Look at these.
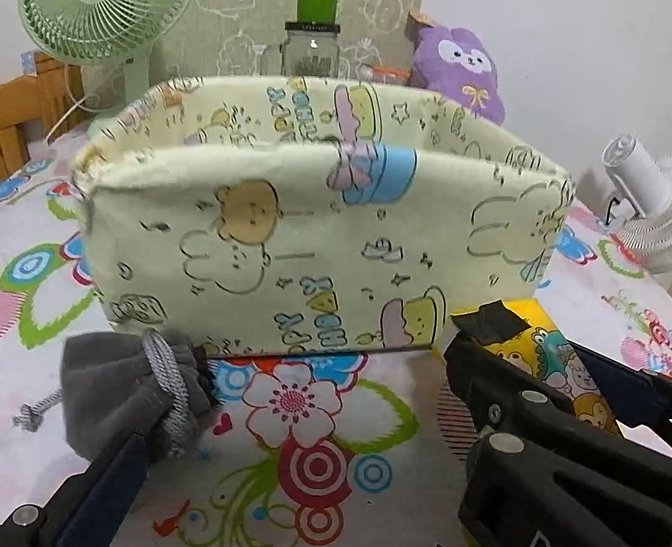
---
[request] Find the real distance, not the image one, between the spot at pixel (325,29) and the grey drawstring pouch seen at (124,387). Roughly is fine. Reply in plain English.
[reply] ~47 cm
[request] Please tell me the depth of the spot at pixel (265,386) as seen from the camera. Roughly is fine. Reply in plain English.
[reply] 16 cm from the camera.
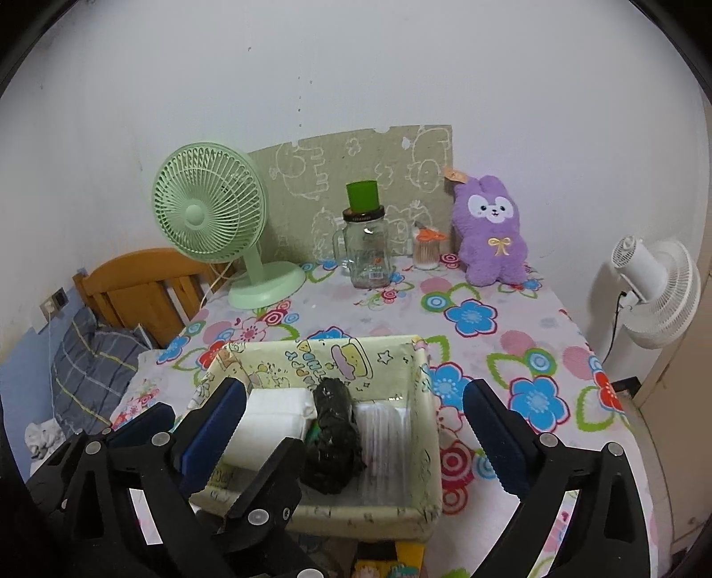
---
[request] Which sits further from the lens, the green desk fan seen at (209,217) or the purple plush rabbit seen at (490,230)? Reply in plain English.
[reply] I'd go with the purple plush rabbit.
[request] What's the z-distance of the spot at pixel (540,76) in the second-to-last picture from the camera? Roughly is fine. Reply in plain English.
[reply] About 62 cm from the camera.
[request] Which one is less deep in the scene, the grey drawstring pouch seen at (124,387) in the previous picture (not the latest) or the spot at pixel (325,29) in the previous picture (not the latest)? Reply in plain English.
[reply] I'd say the grey drawstring pouch seen at (124,387) in the previous picture (not the latest).
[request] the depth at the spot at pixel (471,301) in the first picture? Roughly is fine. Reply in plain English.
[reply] It's about 17 cm away.
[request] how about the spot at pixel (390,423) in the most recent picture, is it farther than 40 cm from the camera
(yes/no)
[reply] No.
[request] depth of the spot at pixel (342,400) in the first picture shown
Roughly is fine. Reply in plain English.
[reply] Approximately 16 cm.
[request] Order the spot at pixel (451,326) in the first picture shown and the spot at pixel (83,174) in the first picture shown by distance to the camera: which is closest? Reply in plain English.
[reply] It looks like the spot at pixel (83,174) in the first picture shown is nearer.
